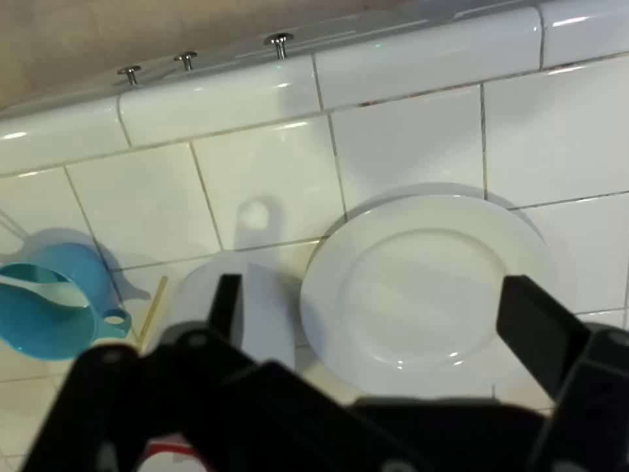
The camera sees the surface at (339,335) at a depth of 17.2 inches.
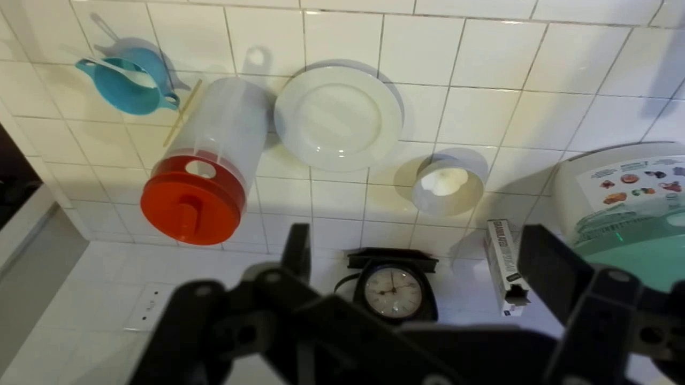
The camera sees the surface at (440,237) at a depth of 34.7 inches.
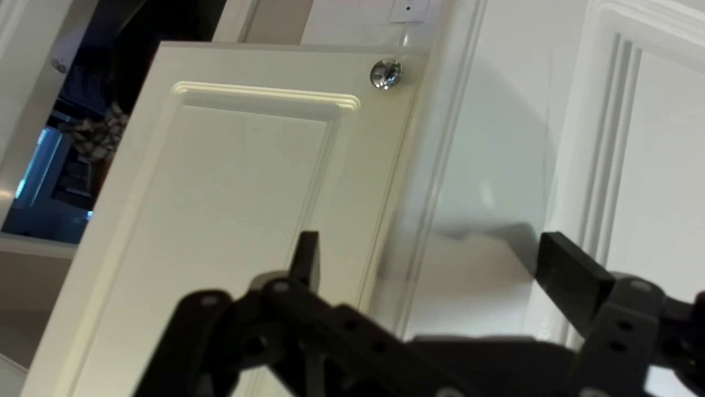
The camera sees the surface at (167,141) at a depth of 18.3 inches.
